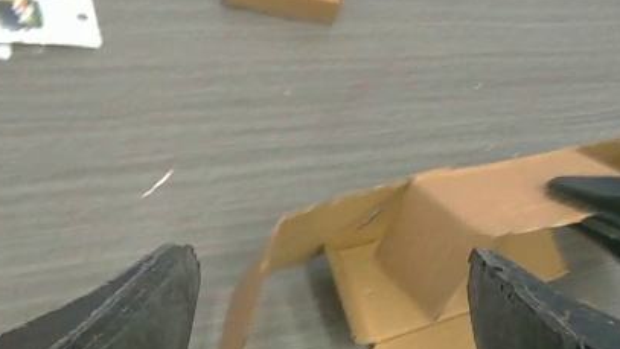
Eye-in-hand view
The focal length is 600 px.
Relative to the small white tag at (47, 19), does the gripper go away from or toward it when sliding slightly left in the camera's view? Answer: toward
What sign is the small white tag at (47, 19)'s horizontal offset from centre if leftward counts as positive, positive or negative? Answer: positive
